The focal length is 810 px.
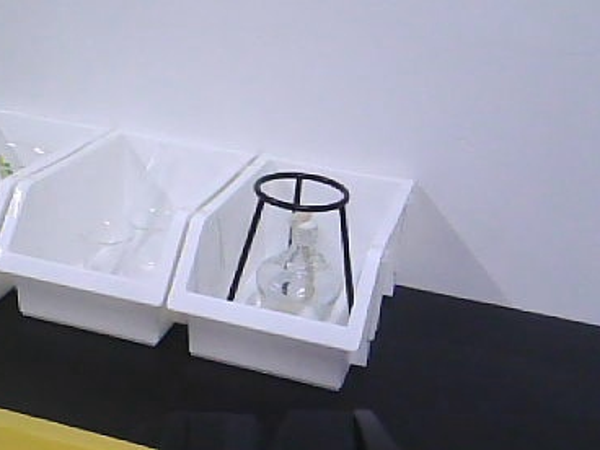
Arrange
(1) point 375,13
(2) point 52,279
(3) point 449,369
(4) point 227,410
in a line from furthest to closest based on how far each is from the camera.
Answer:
(1) point 375,13, (3) point 449,369, (2) point 52,279, (4) point 227,410

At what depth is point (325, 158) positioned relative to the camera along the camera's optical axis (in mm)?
792

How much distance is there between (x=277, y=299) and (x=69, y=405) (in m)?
0.205

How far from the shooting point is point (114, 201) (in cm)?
81.9

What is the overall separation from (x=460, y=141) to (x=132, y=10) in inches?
13.32

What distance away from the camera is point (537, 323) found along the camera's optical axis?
0.773m

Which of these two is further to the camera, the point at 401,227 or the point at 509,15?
the point at 401,227

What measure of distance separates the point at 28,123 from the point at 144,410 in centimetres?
40.2

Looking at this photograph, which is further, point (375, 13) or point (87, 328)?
point (375, 13)

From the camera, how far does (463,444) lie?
0.588 m

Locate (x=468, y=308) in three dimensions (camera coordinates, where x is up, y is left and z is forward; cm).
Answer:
(-8.2, -16.3, 78.4)

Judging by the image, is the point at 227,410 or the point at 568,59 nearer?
the point at 227,410

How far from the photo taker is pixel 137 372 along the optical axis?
629mm

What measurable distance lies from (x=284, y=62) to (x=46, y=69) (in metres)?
0.257

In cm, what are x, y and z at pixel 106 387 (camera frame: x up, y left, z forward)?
(-12.5, 14.8, 60.7)

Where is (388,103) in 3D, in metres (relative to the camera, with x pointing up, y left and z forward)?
(0.112, -0.082, 0.757)

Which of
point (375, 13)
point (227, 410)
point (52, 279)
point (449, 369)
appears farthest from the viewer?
point (375, 13)

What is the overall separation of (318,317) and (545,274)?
23.0cm

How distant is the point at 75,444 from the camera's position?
0.498m

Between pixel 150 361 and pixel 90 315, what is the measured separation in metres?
0.068

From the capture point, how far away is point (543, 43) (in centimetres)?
70.5

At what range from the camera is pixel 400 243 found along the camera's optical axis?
79.5 cm

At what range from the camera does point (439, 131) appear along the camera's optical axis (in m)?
0.754
